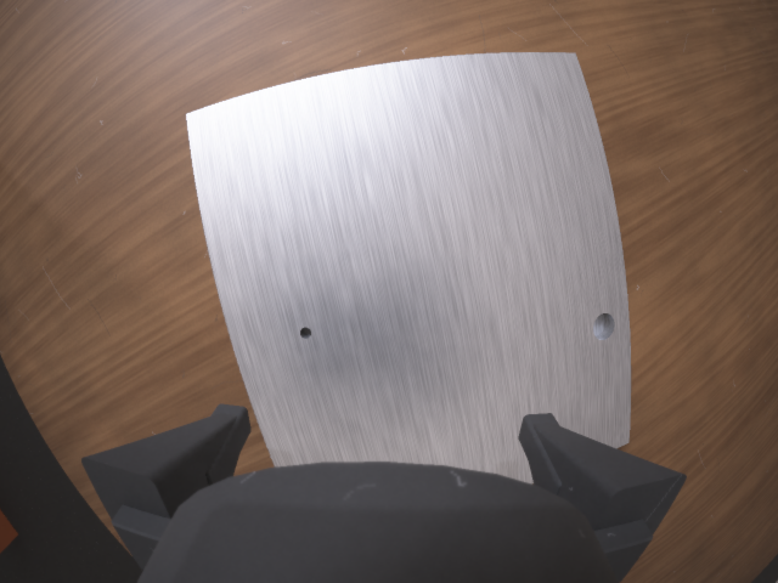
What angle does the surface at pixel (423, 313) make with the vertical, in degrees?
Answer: about 90 degrees
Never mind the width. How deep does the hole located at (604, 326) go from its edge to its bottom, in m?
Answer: about 0.007 m
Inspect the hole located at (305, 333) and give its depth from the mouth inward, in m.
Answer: about 0.007 m
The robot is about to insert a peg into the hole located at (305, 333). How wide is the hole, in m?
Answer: about 0.004 m
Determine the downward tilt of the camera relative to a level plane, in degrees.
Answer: about 81 degrees
